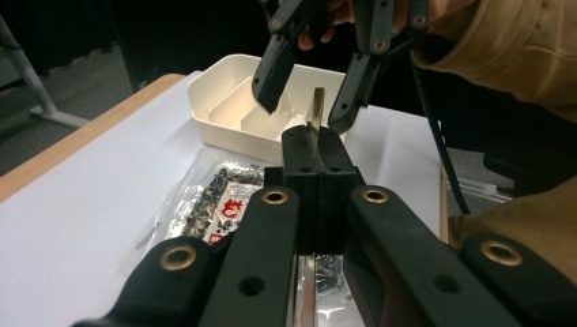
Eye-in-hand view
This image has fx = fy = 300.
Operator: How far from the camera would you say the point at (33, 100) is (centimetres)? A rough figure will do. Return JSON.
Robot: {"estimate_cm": 176}
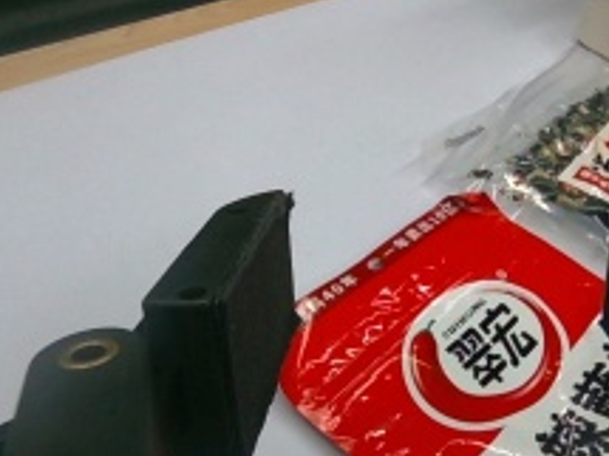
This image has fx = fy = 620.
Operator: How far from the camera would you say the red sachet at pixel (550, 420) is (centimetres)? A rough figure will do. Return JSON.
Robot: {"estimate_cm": 23}
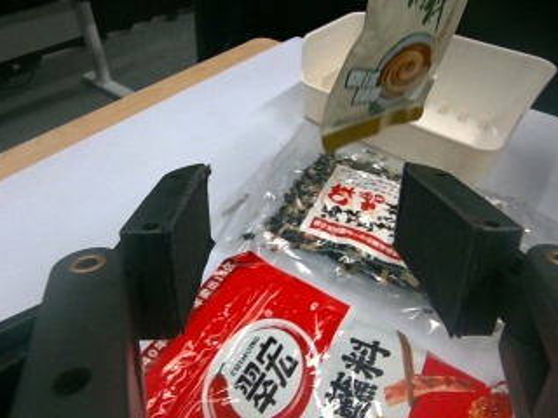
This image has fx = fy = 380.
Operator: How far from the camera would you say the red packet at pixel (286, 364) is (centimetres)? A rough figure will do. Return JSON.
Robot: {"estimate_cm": 24}
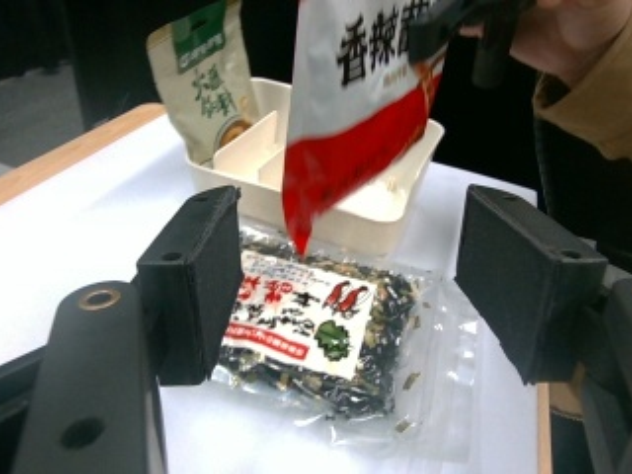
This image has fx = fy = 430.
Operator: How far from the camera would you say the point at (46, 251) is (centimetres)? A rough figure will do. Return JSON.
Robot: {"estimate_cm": 38}
